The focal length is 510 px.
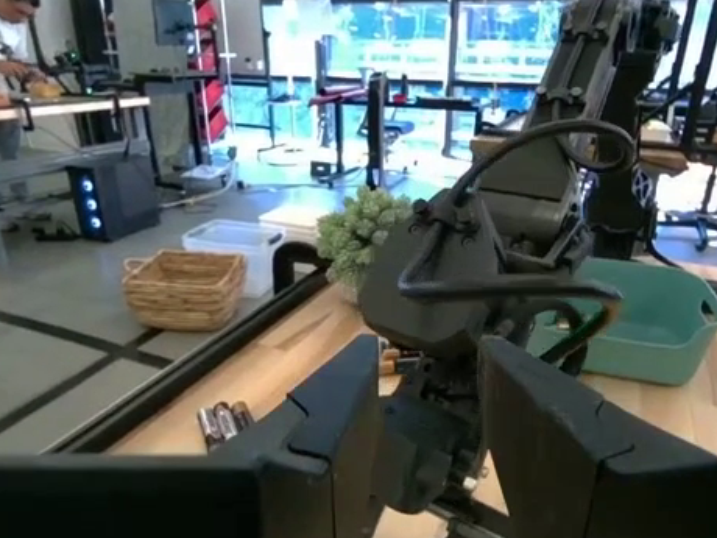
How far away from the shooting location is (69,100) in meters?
3.224

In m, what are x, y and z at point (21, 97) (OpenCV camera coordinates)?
(-1.902, -0.968, 2.942)

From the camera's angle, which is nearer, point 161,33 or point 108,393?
point 108,393

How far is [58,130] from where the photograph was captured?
3.548m

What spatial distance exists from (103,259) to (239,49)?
97.97 inches

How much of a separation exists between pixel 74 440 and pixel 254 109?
471.3 centimetres

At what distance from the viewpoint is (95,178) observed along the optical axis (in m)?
3.134

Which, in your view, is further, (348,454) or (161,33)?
(161,33)

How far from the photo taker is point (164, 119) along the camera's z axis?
4207 millimetres

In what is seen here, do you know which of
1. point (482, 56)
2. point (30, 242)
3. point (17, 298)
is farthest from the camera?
point (482, 56)

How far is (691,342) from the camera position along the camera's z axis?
447 millimetres

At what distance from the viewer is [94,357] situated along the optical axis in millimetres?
2060

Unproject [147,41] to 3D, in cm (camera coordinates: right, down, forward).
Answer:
(-154.3, -166.7, 377.6)

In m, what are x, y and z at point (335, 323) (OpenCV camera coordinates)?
(-0.027, 0.066, 0.614)

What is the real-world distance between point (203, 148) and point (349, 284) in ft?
14.121

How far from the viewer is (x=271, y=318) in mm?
613

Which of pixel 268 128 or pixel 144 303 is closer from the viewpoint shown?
pixel 144 303

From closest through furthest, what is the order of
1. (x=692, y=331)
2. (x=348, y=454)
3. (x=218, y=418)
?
(x=348, y=454)
(x=218, y=418)
(x=692, y=331)

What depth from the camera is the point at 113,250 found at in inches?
124.08

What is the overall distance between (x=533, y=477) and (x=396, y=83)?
4.569 m

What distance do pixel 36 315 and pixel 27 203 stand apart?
4.157ft

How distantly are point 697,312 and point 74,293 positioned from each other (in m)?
2.751

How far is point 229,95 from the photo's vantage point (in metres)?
4.688
